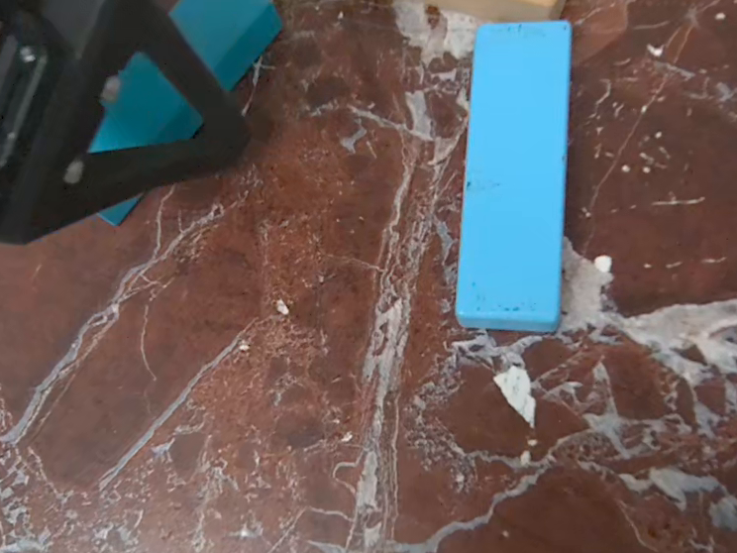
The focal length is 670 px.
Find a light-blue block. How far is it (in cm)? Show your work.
Location: (510, 190)
Edge pixels: (506, 329), (522, 24)
Size in the image = √((522 - 506)² + (329 - 24)²) = 305 px
Physical size ≈ 8.9 cm
Depth = focal length · physical size / size in the image = 670 · 8.9 / 305 = 19.6 cm
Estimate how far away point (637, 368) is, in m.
0.189
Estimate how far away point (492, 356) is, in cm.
19.9
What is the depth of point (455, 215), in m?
0.212
